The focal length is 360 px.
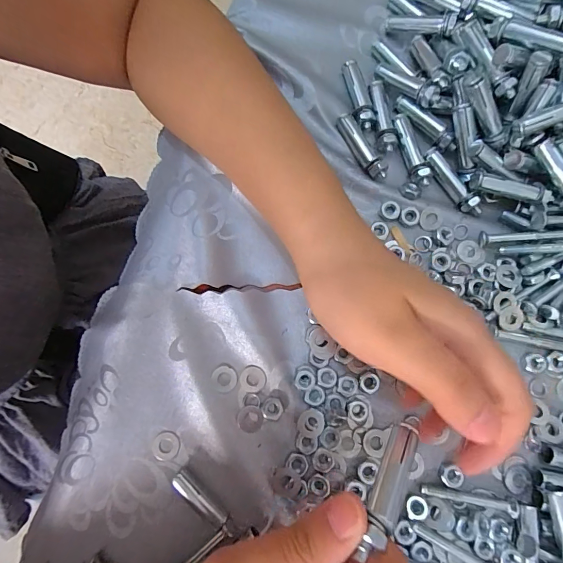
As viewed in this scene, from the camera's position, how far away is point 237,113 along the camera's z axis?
19.9 cm

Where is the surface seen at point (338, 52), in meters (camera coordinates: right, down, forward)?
(0.044, -0.177, 0.281)

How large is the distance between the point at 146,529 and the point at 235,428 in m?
0.08

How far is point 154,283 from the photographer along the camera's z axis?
24.9 cm

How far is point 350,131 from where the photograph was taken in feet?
0.85

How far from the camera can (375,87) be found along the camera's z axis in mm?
265

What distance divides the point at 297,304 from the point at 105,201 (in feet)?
1.00

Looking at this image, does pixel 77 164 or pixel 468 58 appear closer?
pixel 468 58

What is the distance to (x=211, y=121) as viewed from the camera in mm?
202

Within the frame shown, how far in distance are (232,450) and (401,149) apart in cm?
23.6

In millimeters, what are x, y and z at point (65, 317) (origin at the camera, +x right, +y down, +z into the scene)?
(-225, 38, 380)

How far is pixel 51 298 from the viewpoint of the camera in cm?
32.4

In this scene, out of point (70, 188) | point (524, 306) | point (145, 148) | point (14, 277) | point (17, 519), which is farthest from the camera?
point (145, 148)

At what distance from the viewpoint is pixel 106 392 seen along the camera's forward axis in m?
0.23

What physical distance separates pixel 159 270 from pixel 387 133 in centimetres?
18.6

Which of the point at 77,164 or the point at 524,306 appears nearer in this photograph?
the point at 524,306

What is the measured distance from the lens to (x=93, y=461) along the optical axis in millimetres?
227

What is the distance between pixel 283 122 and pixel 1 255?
9.47 inches

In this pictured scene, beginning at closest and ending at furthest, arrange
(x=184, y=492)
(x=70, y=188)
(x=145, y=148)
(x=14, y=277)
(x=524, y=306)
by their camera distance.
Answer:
1. (x=184, y=492)
2. (x=524, y=306)
3. (x=14, y=277)
4. (x=70, y=188)
5. (x=145, y=148)

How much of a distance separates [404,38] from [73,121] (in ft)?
3.63

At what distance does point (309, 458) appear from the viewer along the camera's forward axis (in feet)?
0.74

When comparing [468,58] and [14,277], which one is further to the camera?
[14,277]

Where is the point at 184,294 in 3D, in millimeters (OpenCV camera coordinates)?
(-66, 9, 245)
